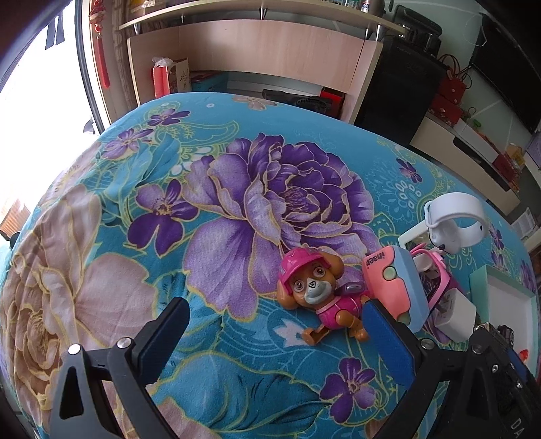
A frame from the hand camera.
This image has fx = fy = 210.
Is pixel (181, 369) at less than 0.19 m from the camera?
Yes
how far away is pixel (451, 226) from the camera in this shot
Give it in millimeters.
125 mm
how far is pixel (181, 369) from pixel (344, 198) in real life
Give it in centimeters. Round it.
21 cm
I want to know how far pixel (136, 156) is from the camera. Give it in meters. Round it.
0.20 m
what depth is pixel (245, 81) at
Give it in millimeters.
1239 mm
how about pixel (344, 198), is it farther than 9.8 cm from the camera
Yes
